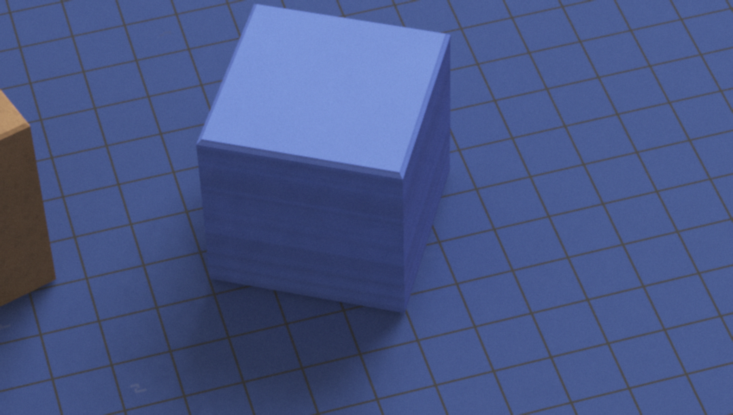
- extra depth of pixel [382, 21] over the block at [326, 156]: 0.103 m
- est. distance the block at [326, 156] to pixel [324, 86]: 0.023 m
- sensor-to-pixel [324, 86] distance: 0.594 m
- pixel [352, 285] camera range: 0.606 m
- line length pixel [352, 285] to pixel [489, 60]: 0.093 m
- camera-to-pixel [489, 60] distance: 0.669 m
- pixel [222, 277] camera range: 0.616 m
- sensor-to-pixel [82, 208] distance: 0.636 m
